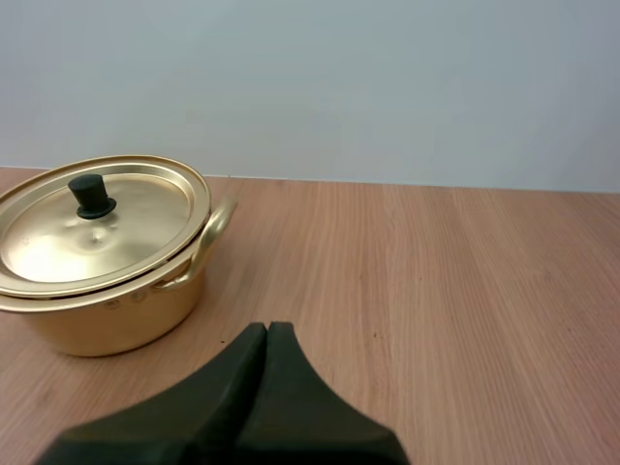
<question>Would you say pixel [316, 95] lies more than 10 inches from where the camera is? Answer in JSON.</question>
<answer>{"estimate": true}</answer>
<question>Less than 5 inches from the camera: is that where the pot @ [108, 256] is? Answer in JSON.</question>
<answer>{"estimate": false}</answer>
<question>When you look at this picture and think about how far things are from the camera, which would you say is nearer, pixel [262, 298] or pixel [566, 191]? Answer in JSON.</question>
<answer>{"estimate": "pixel [262, 298]"}</answer>
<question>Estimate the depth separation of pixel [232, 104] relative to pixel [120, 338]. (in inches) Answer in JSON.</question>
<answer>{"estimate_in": 7.3}</answer>
